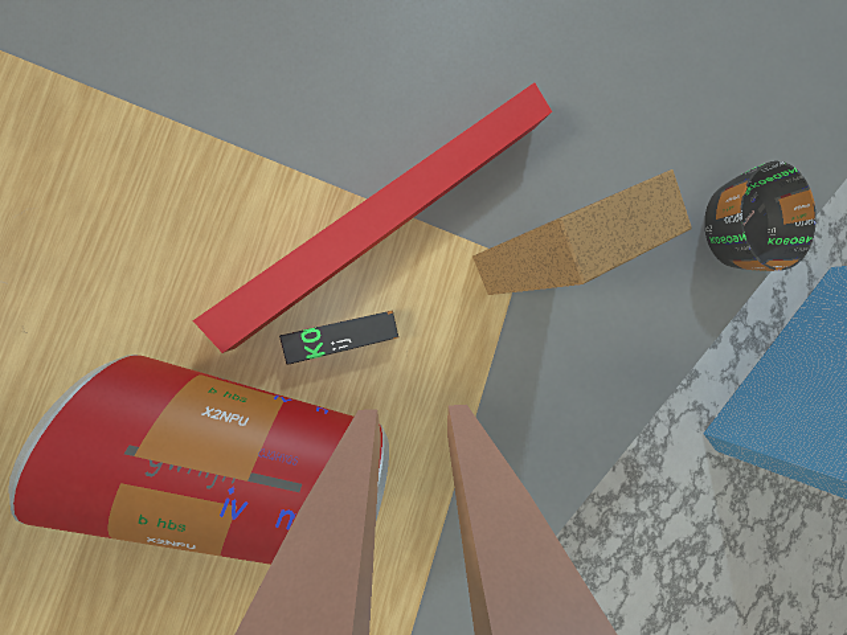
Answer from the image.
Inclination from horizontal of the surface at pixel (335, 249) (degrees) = 0
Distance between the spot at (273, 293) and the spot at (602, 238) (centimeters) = 15.2
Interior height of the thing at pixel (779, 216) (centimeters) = 2.5
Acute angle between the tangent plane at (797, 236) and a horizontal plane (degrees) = 82
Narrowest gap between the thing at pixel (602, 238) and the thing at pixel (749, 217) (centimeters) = 13.0
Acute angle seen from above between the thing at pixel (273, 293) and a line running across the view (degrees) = 38
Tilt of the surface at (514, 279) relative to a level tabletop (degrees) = 90
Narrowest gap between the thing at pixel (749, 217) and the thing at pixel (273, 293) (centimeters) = 15.6
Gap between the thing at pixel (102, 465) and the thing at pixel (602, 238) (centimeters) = 10.0
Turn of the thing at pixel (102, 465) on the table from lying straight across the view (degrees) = 21
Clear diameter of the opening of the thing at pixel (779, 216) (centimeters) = 7.7
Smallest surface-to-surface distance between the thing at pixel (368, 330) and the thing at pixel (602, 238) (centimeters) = 6.2
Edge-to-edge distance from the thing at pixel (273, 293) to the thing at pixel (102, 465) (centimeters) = 1.1
